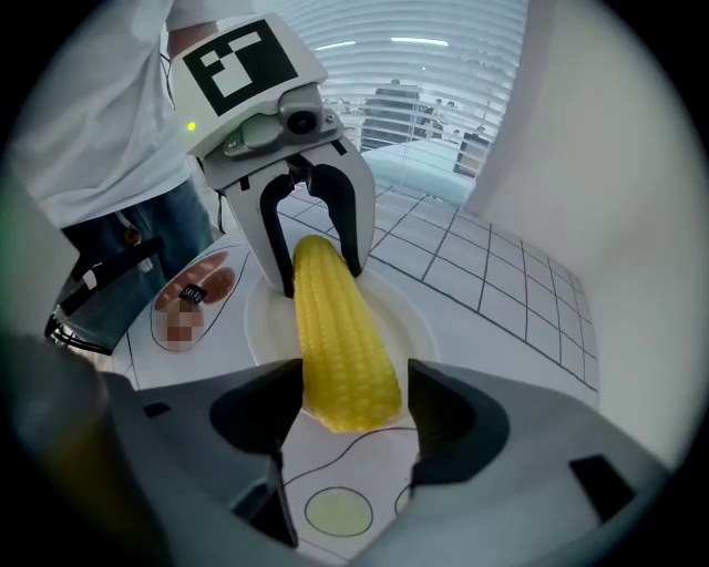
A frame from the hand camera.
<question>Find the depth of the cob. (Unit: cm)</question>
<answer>8.9 cm from the camera.</answer>
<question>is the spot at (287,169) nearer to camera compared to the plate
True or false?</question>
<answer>true</answer>
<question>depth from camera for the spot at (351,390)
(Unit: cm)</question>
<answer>The spot at (351,390) sits about 6.7 cm away.</answer>
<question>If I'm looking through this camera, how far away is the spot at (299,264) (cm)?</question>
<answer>I'd say 13.0 cm.</answer>
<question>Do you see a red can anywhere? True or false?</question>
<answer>false</answer>
